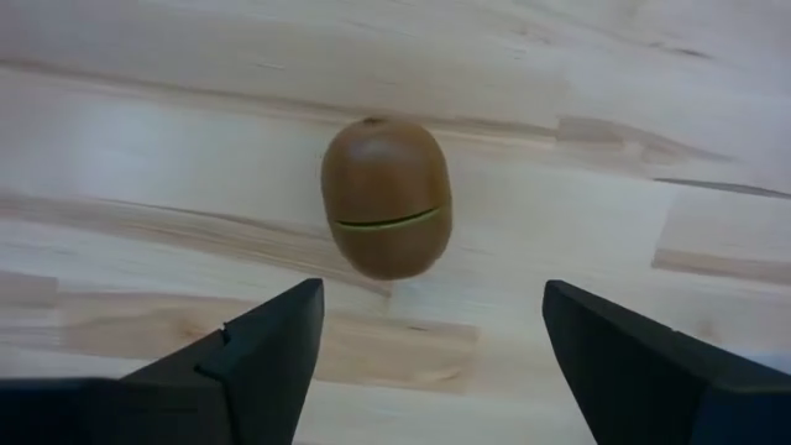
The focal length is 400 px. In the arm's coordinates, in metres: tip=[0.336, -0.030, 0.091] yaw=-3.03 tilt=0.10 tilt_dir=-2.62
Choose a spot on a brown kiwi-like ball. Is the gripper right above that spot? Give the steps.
Brown kiwi-like ball: at (386, 183)
Going straight down, the gripper lands at: (399, 197)
Offset right in the picture ≈ -0.010 m
Offset up in the picture ≈ 0.017 m
Picture right, in the arm's axes = (cos(yaw), sin(yaw)) = (cos(-3.03), sin(-3.03)) = (-0.994, -0.111)
Picture up, in the arm's axes = (-sin(yaw), cos(yaw)) = (0.111, -0.994)
Move = offset right × picture right + offset up × picture up = -0.010 × (-0.994, -0.111) + 0.017 × (0.111, -0.994) = (0.012, -0.016) m
Goal = tip + move = (0.336, -0.030) + (0.012, -0.016) = (0.348, -0.046) m
Length of the move = √(0.012² + (-0.016)²) = 0.02000 m
Lined up (within 0.02 m)? 0.02000 ≥ 0.02, so no
